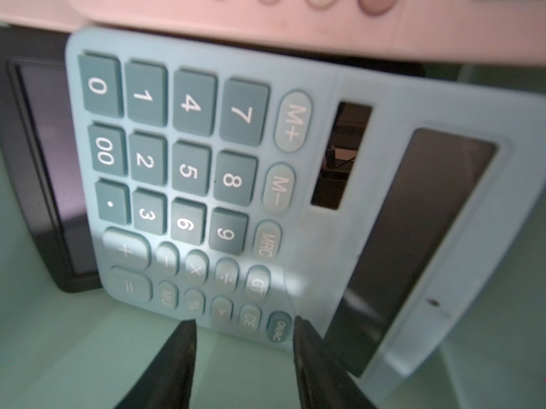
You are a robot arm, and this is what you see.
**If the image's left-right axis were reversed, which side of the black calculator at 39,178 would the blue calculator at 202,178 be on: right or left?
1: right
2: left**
2

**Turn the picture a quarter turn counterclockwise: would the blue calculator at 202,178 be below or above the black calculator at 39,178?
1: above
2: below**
1

